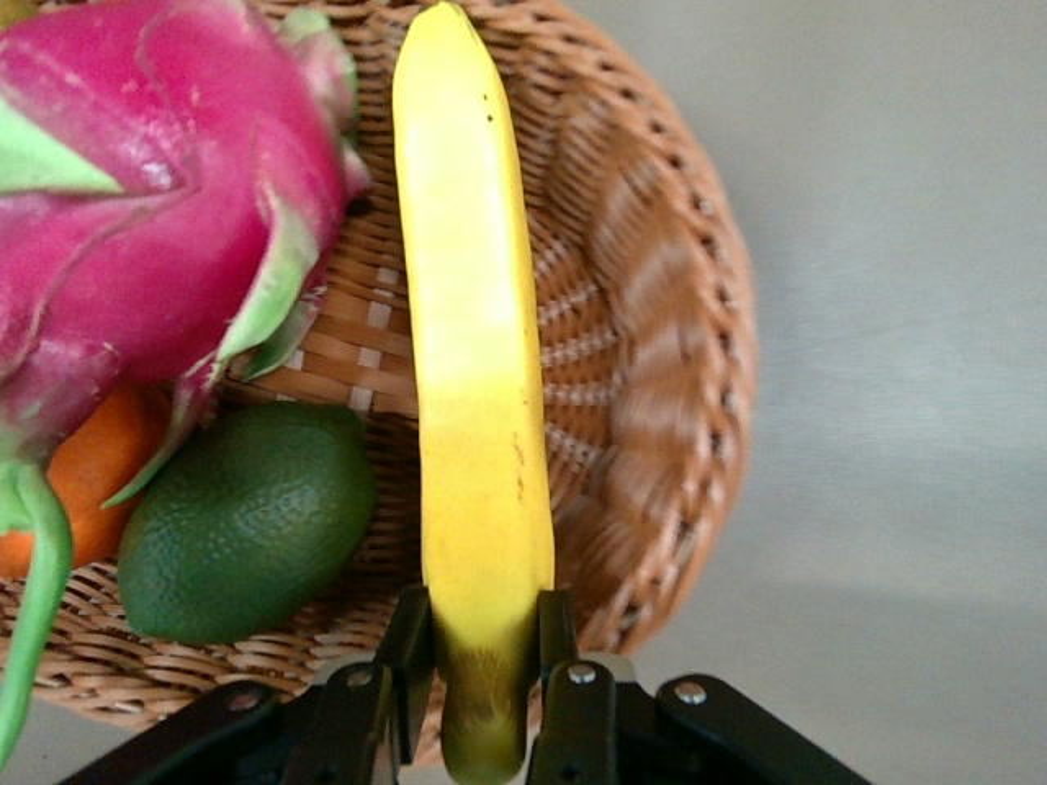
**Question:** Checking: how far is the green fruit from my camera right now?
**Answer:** 0.177m

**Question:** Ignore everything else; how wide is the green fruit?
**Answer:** 0.073m

